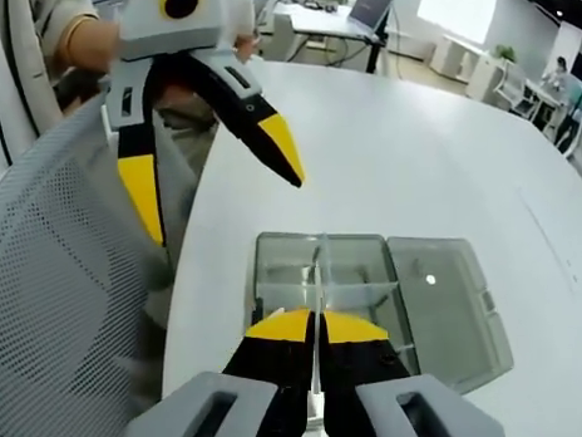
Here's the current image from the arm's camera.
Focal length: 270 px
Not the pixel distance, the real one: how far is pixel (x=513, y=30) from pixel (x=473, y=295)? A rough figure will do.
605 cm.

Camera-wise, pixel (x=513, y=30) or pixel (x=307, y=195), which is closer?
Pixel (x=307, y=195).

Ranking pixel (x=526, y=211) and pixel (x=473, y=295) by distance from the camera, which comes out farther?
Pixel (x=526, y=211).

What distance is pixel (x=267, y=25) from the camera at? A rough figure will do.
313 cm.

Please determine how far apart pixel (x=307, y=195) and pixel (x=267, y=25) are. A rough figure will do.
395 cm.

